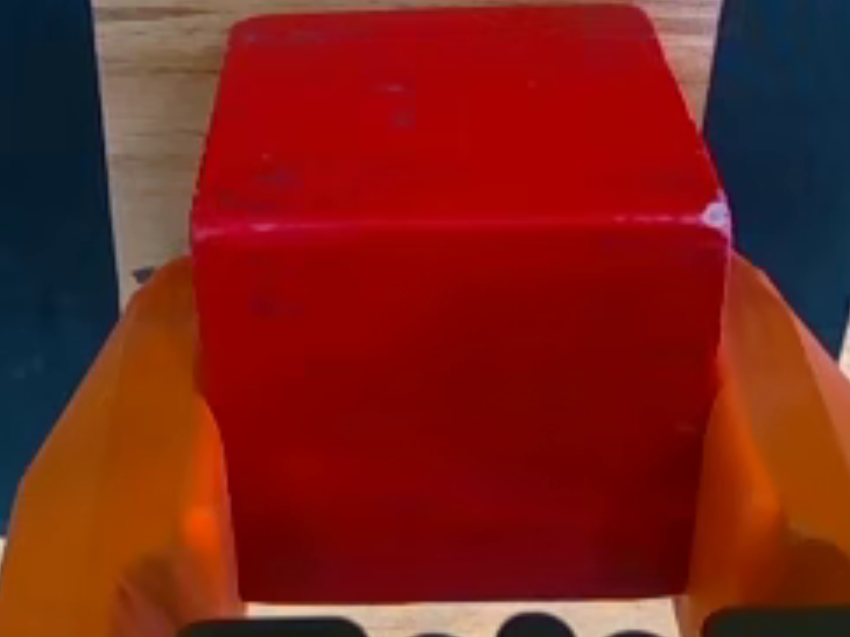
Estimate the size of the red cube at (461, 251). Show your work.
Actual size ≈ 5.4 cm
Edges: (456, 13), (469, 601)
Apparent size = √((469 − 456)² + (601 − 13)²) = 588 px
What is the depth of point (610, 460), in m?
0.109
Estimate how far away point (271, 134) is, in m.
0.111
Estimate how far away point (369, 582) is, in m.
0.117
